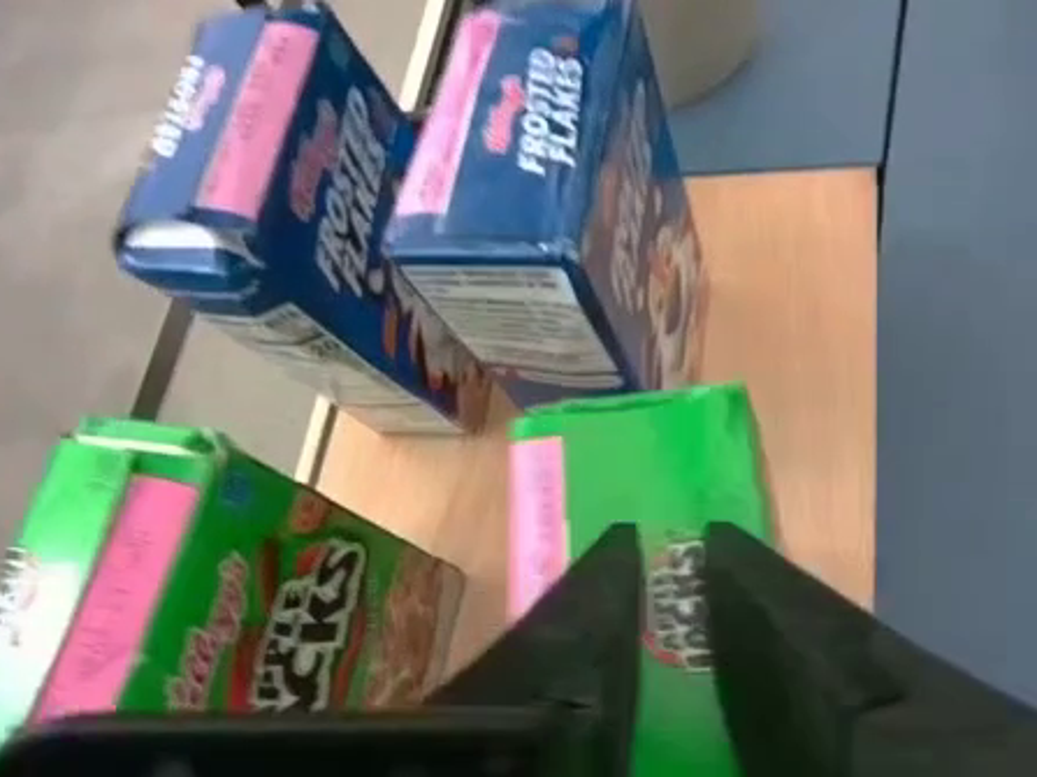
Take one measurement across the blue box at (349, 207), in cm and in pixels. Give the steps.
True span: about 7.9 cm
Opposite edges: (257, 351), (405, 121)
Span in the image = sqrt((405 - 257)^2 + (351 - 121)^2) = 274 px
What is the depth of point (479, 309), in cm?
16.3
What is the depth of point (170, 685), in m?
0.135
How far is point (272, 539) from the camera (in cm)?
15.8
